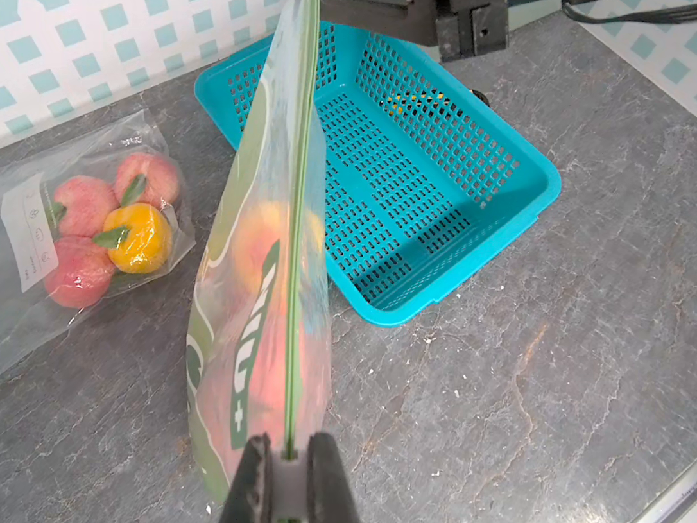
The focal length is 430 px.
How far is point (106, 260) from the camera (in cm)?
45.4
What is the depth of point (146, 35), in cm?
63.3
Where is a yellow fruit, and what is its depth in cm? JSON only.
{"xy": [141, 254], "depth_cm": 45.1}
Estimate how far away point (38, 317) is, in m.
0.471
